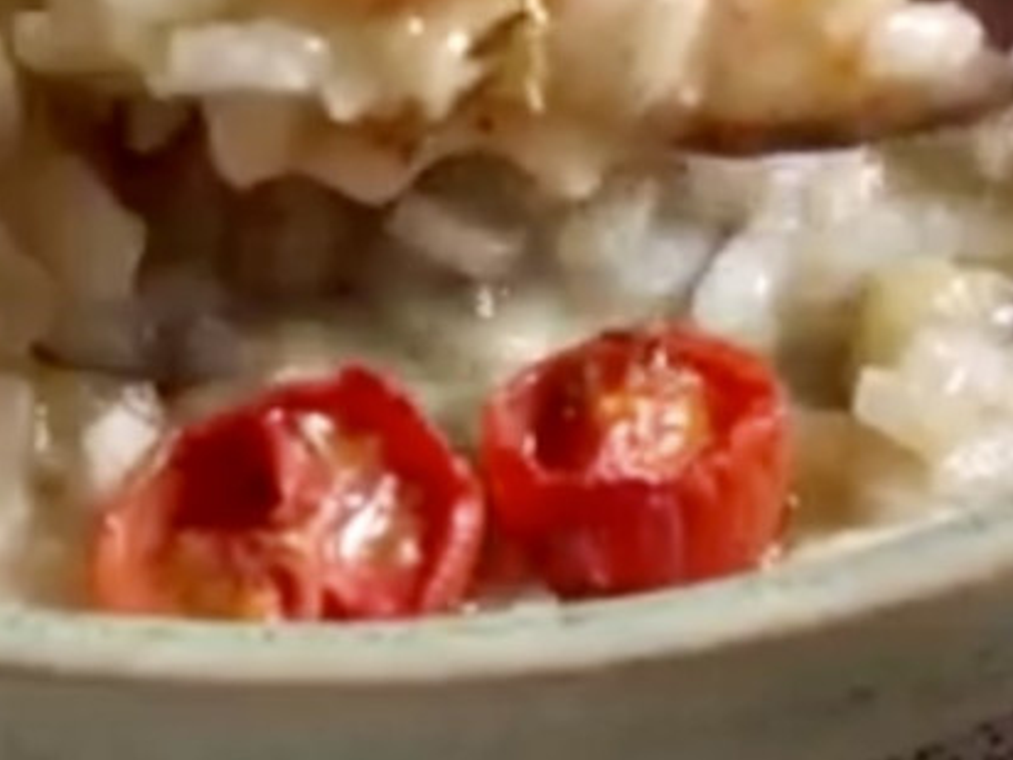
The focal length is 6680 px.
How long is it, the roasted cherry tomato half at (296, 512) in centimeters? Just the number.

2.6

